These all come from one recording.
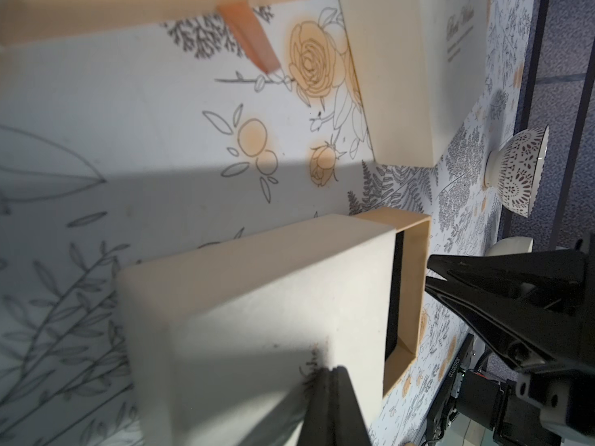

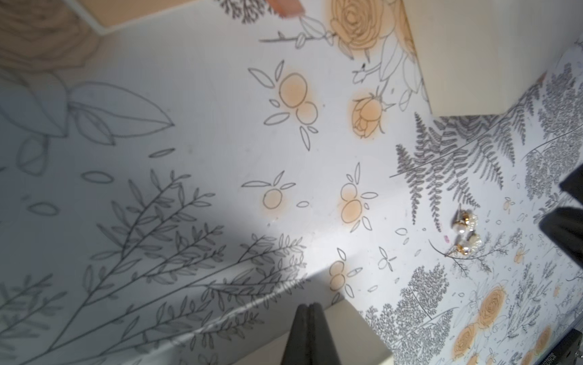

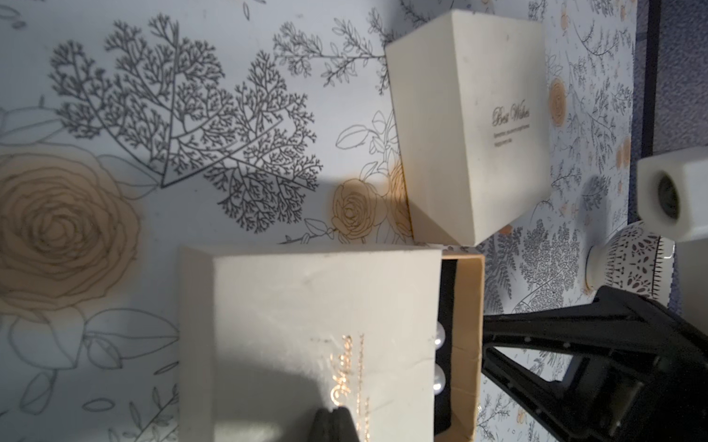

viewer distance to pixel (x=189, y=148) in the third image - 10.0 cm
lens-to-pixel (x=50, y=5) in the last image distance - 7.8 cm
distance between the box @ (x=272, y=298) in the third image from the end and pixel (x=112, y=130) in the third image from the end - 5.6 cm
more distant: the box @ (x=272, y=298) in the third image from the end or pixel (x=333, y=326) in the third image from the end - pixel (x=333, y=326) in the third image from the end
